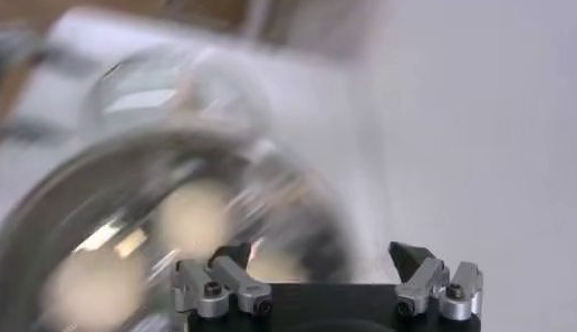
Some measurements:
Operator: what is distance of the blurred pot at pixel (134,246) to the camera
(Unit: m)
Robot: 0.344 meters
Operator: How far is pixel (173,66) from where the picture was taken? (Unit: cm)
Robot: 67.1 centimeters
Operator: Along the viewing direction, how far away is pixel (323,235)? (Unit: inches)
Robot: 14.0 inches
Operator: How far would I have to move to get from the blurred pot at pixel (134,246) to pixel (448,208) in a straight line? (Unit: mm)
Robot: 397 millimeters
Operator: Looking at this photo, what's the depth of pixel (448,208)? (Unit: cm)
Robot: 50.0 centimeters
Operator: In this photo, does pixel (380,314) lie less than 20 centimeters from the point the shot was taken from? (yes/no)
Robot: yes
